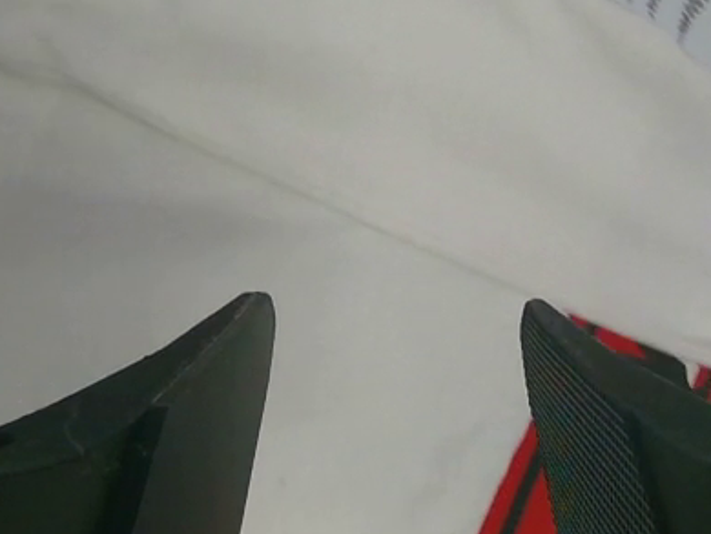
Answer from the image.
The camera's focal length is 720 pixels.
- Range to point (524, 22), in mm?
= 244
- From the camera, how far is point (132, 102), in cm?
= 20.6
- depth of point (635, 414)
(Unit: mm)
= 84
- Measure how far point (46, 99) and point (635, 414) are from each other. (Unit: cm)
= 17.6
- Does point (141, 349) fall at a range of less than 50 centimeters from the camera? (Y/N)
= Y
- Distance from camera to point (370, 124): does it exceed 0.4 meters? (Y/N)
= N
